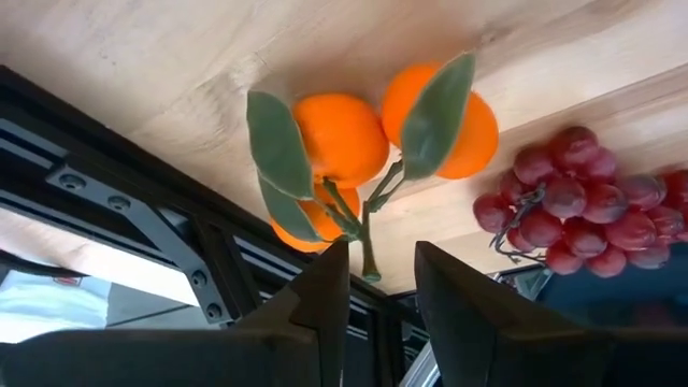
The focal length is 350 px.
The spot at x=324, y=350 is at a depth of 2.6 inches.
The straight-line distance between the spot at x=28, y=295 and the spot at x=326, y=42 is 72.4 inches.
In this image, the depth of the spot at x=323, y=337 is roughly 2.6 inches.
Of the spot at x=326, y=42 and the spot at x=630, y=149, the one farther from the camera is the spot at x=630, y=149.
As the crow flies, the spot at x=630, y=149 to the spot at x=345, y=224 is 6.2 inches.
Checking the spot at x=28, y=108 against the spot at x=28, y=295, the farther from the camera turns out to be the spot at x=28, y=295.
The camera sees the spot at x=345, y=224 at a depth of 5.0 inches.
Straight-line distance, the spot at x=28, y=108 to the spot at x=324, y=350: 5.9 inches.
